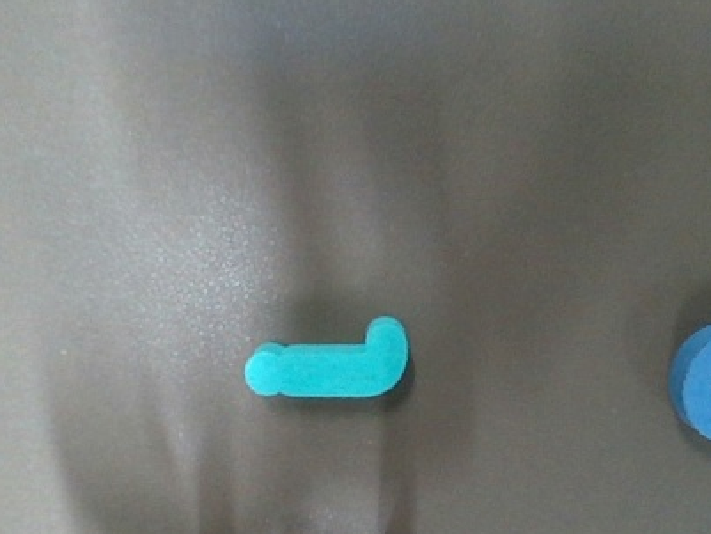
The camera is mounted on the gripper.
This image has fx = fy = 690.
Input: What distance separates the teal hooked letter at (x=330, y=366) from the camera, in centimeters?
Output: about 13.9cm
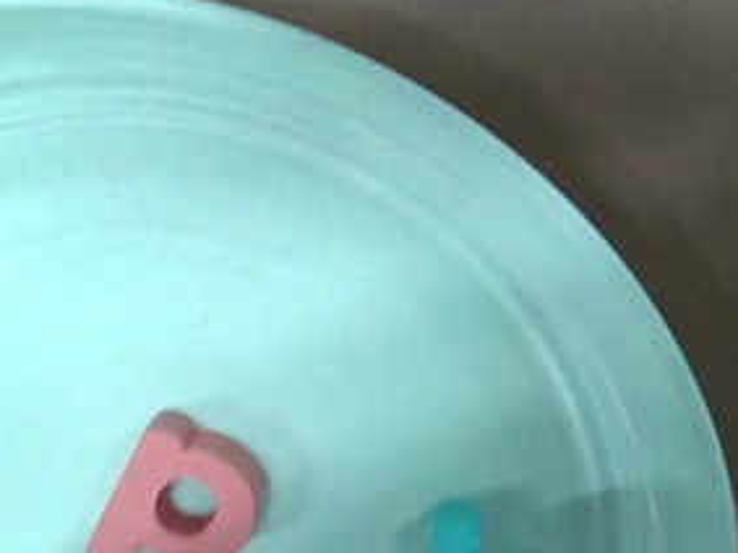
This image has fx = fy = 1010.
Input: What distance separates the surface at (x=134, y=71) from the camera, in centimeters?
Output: about 15.0cm
